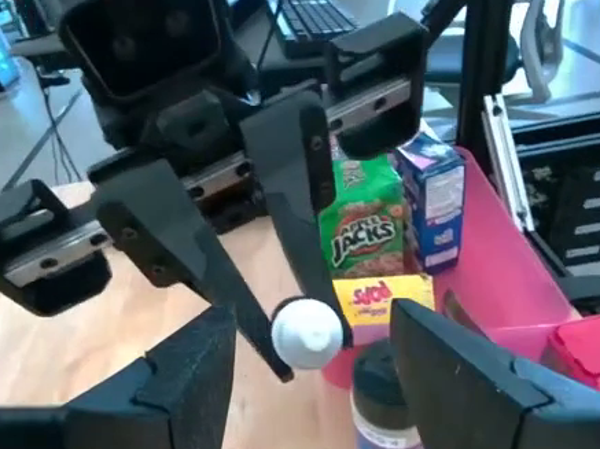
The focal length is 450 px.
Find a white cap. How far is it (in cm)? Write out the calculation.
Position in the image: (308, 327)
Endpoints: (272, 333), (342, 333)
Apparent size = 342 - 272 = 70 px
Physical size: about 1.8 cm
Depth = focal length * physical size / apparent size = 450 * 1.8 / 70 = 11.6 cm
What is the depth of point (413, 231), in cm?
39.8
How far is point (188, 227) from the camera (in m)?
0.142
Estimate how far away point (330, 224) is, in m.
0.366
